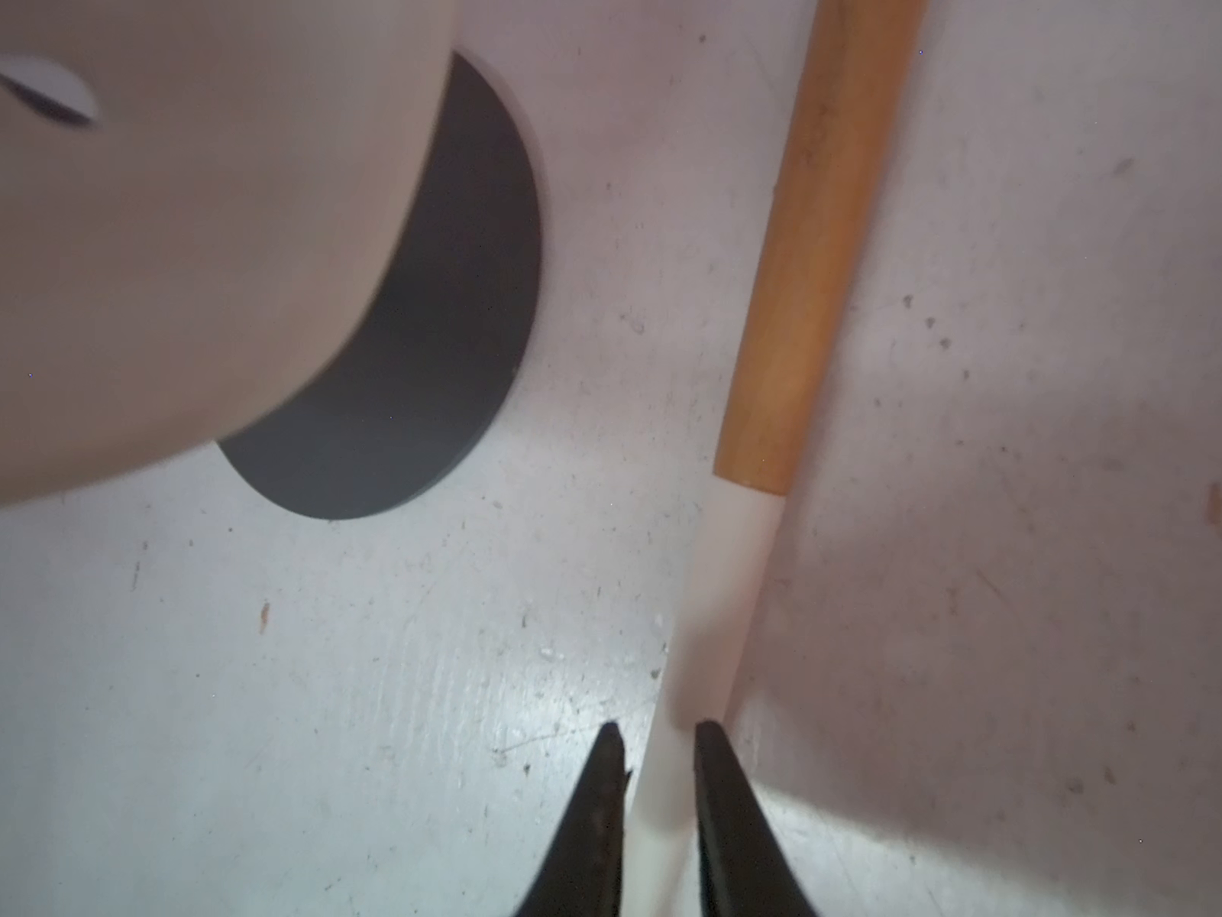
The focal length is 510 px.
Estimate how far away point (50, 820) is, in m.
0.206
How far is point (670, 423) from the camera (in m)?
0.128
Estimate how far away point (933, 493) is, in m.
0.110
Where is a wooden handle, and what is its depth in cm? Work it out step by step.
Location: (863, 33)
Endpoints: (768, 228), (859, 249)
Size in the image = √((859 - 768)² + (249 - 228)²) = 93 px
True size ≈ 1.9 cm
Depth = focal length × true size / size in the image = 510 × 1.9 / 93 = 10.4 cm
